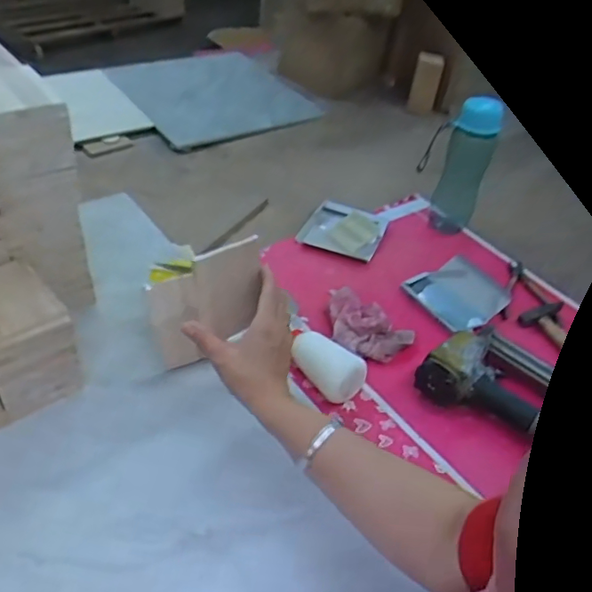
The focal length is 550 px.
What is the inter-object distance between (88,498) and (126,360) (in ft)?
0.611

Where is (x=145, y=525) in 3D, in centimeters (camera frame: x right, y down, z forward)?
(-15.0, 22.9, 55.2)

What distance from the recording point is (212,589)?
51.5cm

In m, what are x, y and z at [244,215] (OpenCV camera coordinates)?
(-0.095, -0.149, 1.025)

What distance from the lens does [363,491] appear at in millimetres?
507

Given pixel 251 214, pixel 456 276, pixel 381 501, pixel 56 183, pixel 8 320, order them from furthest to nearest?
pixel 251 214 → pixel 456 276 → pixel 56 183 → pixel 8 320 → pixel 381 501

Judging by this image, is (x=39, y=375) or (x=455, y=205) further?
(x=455, y=205)

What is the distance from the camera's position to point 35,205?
0.640 metres

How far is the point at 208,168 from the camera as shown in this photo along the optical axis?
1118 millimetres

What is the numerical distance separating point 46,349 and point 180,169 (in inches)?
23.82

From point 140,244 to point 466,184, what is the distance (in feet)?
1.926

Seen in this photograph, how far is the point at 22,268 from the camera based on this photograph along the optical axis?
0.642 metres

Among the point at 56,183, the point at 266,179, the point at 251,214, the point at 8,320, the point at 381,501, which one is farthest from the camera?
the point at 266,179

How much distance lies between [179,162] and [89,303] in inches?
18.56

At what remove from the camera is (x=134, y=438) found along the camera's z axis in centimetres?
63.1

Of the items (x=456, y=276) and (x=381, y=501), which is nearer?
(x=381, y=501)

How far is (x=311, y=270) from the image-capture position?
3.045ft

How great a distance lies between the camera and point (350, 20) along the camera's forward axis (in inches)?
52.52

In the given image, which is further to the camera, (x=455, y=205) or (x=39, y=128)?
(x=455, y=205)

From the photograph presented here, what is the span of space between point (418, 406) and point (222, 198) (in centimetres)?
54.5

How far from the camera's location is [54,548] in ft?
1.729

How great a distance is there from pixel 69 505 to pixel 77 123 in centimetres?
94.4

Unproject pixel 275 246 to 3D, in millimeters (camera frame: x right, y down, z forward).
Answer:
(-36, -85, 957)
